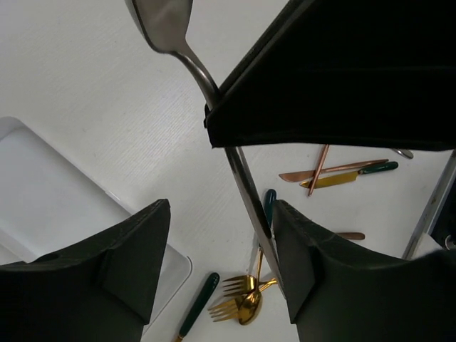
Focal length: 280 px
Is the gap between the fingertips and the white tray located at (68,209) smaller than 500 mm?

yep

